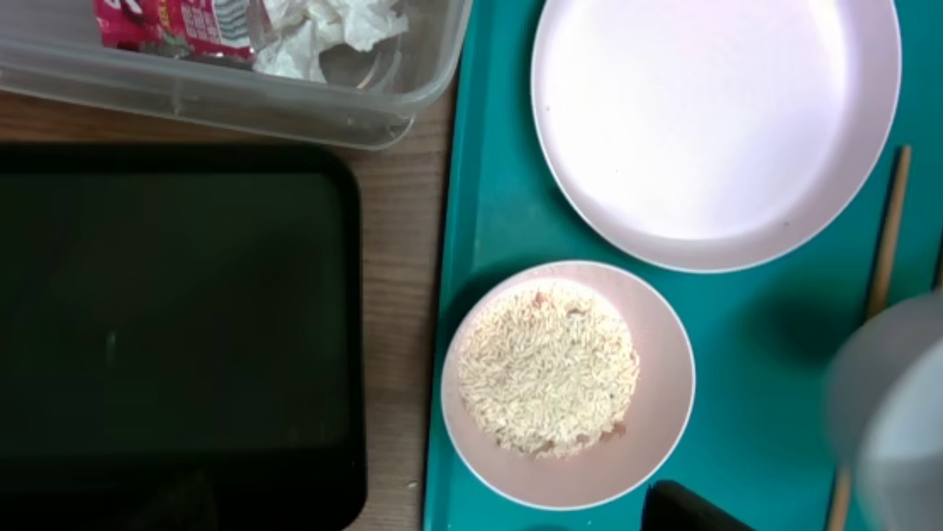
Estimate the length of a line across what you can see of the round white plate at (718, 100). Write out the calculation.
Physical size: about 17.6 cm
Edge pixels: (540, 135), (886, 135)
Size in the image = 886 - 540 = 346 px
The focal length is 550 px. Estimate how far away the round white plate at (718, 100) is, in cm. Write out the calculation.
Depth = focal length * physical size / size in the image = 550 * 17.6 / 346 = 28.0 cm
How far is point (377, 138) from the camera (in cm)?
27.3
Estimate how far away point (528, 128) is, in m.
0.282
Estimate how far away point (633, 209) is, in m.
0.287
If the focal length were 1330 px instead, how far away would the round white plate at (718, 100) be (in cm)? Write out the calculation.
Depth = focal length * physical size / size in the image = 1330 * 17.6 / 346 = 67.7 cm
